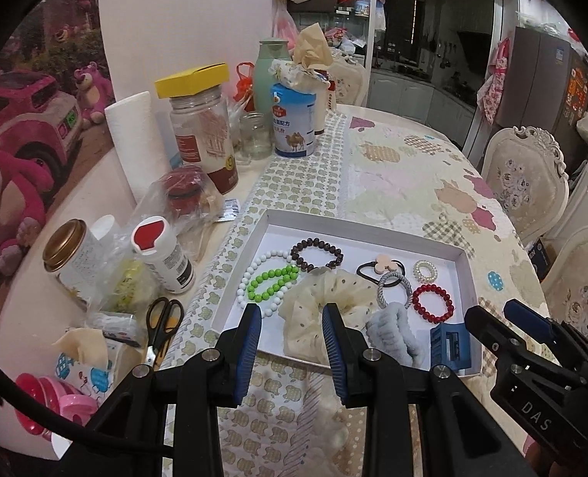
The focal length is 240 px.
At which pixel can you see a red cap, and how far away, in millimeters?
(149,234), 243 millimeters

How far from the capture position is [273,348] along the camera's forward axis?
0.257 m

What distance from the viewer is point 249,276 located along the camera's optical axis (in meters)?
0.322

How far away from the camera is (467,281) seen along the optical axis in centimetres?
28.9

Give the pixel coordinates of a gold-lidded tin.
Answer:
(71, 255)

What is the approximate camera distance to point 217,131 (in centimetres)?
36.8

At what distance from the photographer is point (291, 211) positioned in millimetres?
369

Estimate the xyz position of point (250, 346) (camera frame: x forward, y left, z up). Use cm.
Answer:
(9.5, 1.9, -4.7)

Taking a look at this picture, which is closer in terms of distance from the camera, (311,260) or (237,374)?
(237,374)

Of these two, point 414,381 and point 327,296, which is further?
point 327,296

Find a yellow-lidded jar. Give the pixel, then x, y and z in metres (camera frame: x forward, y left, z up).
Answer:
(204, 130), at (0.352, 0.151, 0.185)

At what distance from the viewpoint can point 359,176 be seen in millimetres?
495

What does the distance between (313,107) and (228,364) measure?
1.732 ft

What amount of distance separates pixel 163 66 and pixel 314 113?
1.184 ft

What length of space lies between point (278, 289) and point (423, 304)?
206mm

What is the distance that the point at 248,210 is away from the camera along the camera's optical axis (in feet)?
1.377

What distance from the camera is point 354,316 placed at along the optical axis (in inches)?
9.82

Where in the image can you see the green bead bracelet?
[272, 280]

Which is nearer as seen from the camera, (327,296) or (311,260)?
(327,296)

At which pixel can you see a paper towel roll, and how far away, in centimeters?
(136,145), 29.5 centimeters

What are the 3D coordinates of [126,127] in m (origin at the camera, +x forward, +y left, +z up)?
(0.267, 0.257, 0.176)

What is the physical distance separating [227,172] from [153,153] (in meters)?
0.155

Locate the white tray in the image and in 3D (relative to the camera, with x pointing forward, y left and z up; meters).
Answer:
(468, 284), at (0.286, -0.267, -0.067)
